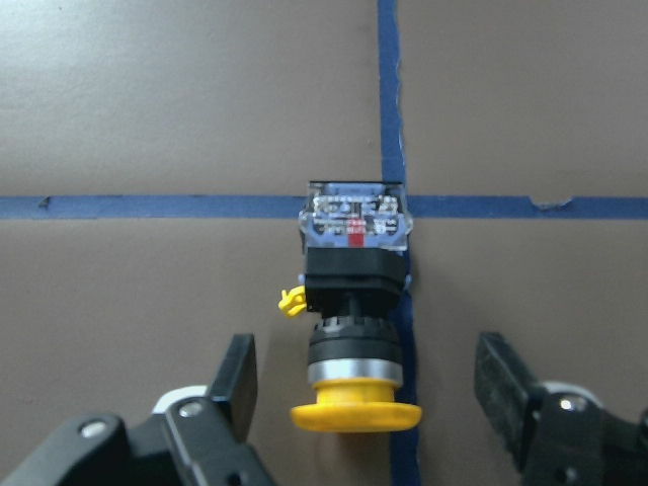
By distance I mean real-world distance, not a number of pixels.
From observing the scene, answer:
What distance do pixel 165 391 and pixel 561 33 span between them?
22.6cm

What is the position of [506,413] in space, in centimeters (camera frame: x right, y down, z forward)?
(4.7, 4.7, 12.8)

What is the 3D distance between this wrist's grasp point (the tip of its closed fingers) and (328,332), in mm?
25

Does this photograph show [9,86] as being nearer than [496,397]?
No

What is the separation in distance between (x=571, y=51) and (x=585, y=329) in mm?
128

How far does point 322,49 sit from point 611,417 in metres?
0.180

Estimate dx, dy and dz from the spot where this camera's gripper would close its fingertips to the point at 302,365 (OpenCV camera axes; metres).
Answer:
(-0.022, 0.004, 0.005)

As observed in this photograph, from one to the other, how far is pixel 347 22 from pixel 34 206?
0.510 feet

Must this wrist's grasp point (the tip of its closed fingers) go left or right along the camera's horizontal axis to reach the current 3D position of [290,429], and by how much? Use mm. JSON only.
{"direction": "left", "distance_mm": 25}

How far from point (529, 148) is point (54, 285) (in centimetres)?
19.2

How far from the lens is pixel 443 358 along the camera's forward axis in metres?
0.164

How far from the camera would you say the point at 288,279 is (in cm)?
17.5

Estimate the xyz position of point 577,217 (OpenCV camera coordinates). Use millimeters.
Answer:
(95, -9, 184)

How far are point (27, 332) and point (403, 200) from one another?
13.9 cm

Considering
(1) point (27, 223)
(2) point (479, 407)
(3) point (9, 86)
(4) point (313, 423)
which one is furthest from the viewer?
(3) point (9, 86)

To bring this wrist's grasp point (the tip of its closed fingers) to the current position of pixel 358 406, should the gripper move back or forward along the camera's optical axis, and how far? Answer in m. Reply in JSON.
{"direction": "back", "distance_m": 0.031}

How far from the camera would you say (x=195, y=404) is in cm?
10.9

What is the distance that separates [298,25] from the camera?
219 millimetres

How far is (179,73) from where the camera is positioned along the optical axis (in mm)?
209

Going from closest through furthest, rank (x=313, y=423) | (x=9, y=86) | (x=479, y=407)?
(x=313, y=423) → (x=479, y=407) → (x=9, y=86)

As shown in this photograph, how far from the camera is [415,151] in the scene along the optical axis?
0.194 m

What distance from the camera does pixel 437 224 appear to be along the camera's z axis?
0.599ft

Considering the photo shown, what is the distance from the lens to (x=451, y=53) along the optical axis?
21.3 centimetres

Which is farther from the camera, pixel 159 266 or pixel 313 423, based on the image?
pixel 159 266

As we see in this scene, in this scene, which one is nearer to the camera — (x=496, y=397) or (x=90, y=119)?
(x=496, y=397)

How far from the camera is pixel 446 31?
0.218 metres

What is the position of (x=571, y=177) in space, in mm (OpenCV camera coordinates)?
(96, -26, 190)
